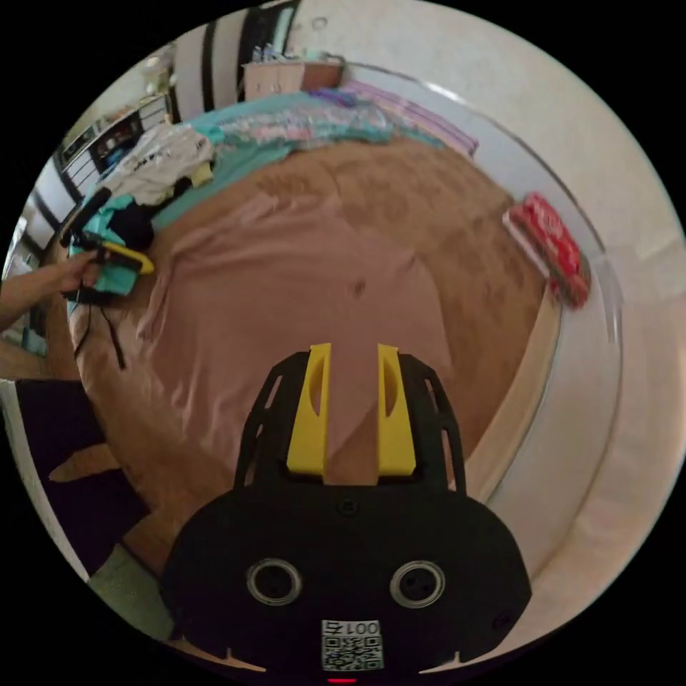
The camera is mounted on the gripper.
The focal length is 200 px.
How far does pixel (311, 330) lie from the point of view of this shot in cm? Leave out the unit.

43

How far does pixel (164, 310) lie from the point of view of this shot in cm? Leave out the unit.

36

How far does pixel (276, 234) lie from the point of view of this shot in cm? Leave out the unit.

44

